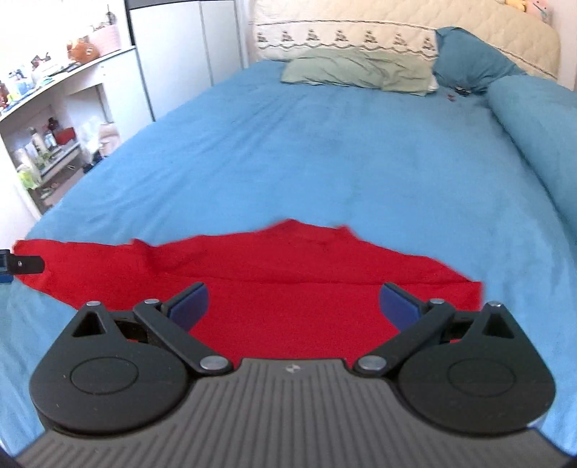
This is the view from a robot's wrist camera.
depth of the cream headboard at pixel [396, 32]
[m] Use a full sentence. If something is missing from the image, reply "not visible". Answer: The range from the camera to the cream headboard at pixel [396, 32] is 0.927 m.
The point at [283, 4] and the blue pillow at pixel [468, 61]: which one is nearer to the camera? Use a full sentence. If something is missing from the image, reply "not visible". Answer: Of the point at [283, 4] and the blue pillow at pixel [468, 61], the one in front from the camera's view is the blue pillow at pixel [468, 61].
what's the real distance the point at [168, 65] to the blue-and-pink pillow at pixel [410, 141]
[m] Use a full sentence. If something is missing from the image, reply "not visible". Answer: not visible
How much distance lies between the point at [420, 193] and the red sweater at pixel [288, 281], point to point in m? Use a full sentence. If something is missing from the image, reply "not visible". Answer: Taking depth into account, the point at [420, 193] and the red sweater at pixel [288, 281] are 0.325 m apart.
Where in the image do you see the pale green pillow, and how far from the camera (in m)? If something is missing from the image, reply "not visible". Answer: [360, 72], 0.908 m
